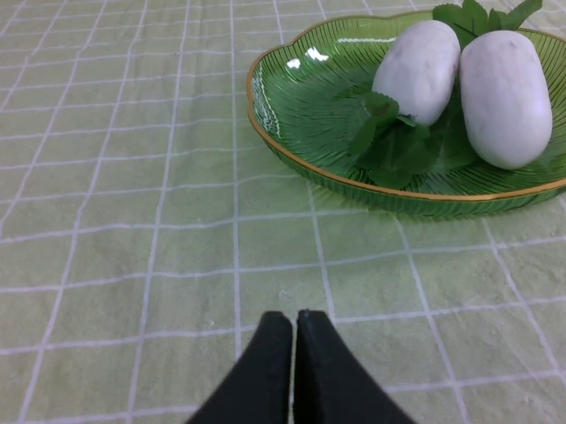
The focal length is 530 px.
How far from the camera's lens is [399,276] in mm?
284

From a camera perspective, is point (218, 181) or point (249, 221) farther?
point (218, 181)

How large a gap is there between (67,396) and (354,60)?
325mm

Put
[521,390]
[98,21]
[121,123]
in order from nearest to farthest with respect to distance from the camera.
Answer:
1. [521,390]
2. [121,123]
3. [98,21]

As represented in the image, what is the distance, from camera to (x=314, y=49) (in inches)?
17.00

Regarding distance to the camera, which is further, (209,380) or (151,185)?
(151,185)

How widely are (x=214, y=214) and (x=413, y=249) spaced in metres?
0.122

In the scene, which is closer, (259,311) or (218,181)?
(259,311)

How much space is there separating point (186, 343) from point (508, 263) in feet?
0.572

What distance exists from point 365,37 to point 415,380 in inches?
11.78

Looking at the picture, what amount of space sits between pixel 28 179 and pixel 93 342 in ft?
0.521

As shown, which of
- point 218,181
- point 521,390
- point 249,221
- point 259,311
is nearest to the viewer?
point 521,390

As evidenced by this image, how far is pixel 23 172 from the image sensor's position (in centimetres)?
37.3

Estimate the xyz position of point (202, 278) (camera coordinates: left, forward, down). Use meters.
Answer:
(0.044, 0.290, 0.036)

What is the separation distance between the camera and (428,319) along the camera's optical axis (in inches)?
10.34

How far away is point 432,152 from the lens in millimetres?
365

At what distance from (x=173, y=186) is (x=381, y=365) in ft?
0.603

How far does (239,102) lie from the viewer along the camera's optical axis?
433 mm

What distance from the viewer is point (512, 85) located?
0.331 m

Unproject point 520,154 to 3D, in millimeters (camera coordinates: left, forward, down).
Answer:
(-145, 327, -35)

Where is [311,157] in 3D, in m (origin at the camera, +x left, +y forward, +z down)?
(-0.020, 0.366, -0.038)

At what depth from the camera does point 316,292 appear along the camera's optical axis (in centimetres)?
27.9

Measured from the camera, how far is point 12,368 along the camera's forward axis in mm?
254
